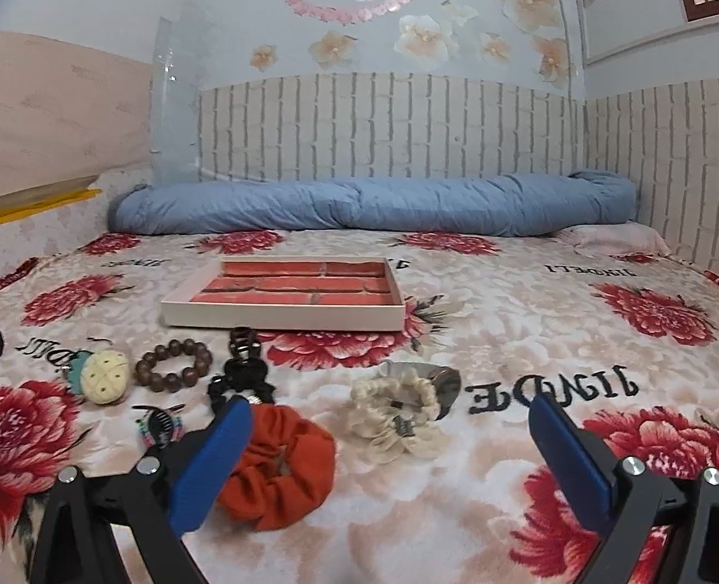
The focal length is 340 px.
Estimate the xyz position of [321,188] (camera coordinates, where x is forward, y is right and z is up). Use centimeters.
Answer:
(104.5, -12.7, 33.3)

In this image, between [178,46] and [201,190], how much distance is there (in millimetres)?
942

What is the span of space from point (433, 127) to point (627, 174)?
845 mm

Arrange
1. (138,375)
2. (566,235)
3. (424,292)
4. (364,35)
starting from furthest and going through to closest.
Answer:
(364,35), (566,235), (424,292), (138,375)

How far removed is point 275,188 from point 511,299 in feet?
2.832

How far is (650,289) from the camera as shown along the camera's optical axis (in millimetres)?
542

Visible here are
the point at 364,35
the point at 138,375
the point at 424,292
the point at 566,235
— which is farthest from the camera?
the point at 364,35

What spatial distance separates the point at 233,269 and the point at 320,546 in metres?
0.560

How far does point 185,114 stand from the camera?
1.293 metres

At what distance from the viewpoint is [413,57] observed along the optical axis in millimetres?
1180

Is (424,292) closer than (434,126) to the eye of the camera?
Yes

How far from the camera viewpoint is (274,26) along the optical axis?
3.750 ft

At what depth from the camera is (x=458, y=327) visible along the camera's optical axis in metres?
0.430

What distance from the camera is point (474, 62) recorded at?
1162mm

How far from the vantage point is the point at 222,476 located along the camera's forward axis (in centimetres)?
8.3

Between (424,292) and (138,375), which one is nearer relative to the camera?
(138,375)

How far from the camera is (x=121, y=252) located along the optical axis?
0.887 m

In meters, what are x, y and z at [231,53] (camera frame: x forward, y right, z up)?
(1.193, -0.632, 1.112)

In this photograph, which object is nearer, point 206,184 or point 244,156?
point 206,184

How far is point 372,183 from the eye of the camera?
109.9 centimetres

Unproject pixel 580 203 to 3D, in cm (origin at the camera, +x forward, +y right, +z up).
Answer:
(88.4, 70.7, 29.3)

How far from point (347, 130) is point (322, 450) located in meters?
1.381

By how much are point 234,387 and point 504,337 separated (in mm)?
319
